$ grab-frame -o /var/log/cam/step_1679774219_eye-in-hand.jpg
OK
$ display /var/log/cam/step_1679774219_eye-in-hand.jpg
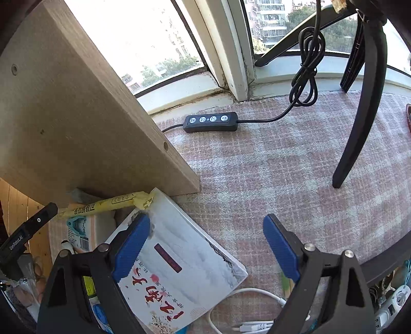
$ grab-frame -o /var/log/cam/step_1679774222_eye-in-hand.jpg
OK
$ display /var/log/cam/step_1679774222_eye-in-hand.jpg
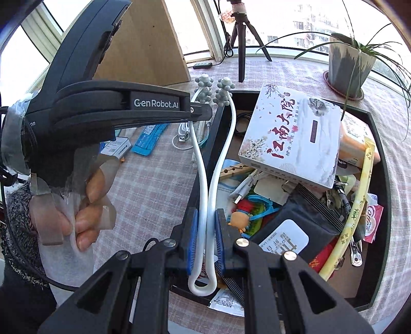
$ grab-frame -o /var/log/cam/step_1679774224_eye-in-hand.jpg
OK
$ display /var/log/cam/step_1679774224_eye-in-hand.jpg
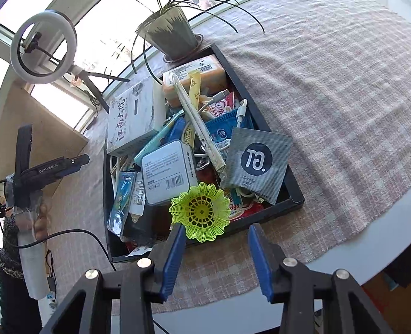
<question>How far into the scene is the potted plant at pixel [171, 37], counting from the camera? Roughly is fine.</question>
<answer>about 372 mm</answer>
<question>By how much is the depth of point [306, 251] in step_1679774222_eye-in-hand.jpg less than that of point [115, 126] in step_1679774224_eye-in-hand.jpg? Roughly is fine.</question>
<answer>176 mm</answer>
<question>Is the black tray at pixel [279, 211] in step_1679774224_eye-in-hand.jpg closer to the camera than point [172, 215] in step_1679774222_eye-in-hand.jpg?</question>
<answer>yes</answer>
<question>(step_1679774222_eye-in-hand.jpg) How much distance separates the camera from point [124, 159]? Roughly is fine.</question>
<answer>about 350 mm</answer>
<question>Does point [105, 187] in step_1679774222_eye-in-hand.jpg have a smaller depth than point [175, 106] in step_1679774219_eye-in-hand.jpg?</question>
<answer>yes</answer>
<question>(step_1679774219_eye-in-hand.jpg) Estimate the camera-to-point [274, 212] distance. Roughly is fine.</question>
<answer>about 160 mm</answer>
